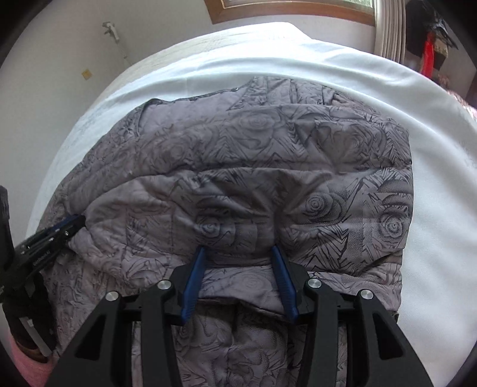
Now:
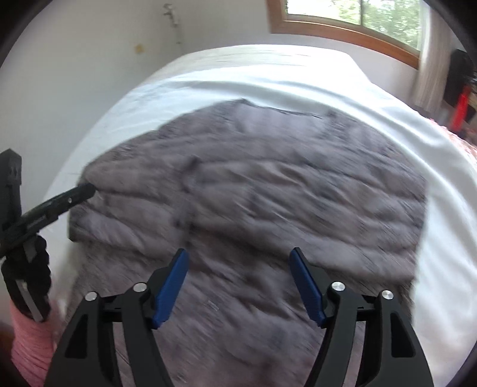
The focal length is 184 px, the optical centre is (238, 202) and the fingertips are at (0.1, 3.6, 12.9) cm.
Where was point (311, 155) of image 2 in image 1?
[184, 150]
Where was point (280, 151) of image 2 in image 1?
[148, 159]
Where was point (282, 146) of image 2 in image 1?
[153, 149]
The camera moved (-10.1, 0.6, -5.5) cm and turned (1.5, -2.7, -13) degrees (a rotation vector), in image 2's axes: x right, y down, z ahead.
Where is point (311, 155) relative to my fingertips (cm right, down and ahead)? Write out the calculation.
In image 1: (184, 150)
Lens distortion: small
Corrected for the turn = (184, 150) rotated by (-1.5, 2.7, 13) degrees = (206, 146)
Parallax in x = 206 − 311 = -105 px
Pixels from centre = 206 − 238 = -32 px
Depth = (focal length × move right − pixels from centre × move ahead) / parallax = (184 × (-10.1) − (-32) × (-5.5)) / (-105) = (-1858.4 − 176) / (-105) = -2034.4 / (-105) = 19.4 cm
Right of the camera ≈ 8.3 cm
Down from the camera ≈ -5.3 cm
From the fingertips = (right, down, depth) − fingertips = (8.3, -5.3, 19.4) − (0.1, 3.6, 12.9) = (8.2, -8.9, 6.5) cm
Between the fingers? no
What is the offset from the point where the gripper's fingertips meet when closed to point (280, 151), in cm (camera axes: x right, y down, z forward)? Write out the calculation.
In image 1: (148, 159)
Lens distortion: large, but it has little effect on this depth
Corrected for the turn = (148, 159) rotated by (-1.5, 2.7, 13) degrees = (170, 147)
Parallax in x = 170 − 280 = -110 px
Pixels from centre = 170 − 238 = -68 px
Depth = (focal length × move right − pixels from centre × move ahead) / parallax = (184 × (-10.1) − (-68) × (-5.5)) / (-110) = (-1858.4 − 374) / (-110) = -2232.4 / (-110) = 20.3 cm
Right of the camera ≈ 4.8 cm
Down from the camera ≈ -5.8 cm
From the fingertips = (right, down, depth) − fingertips = (4.8, -5.8, 20.3) − (0.1, 3.6, 12.9) = (4.7, -9.4, 7.4) cm
Between the fingers? no
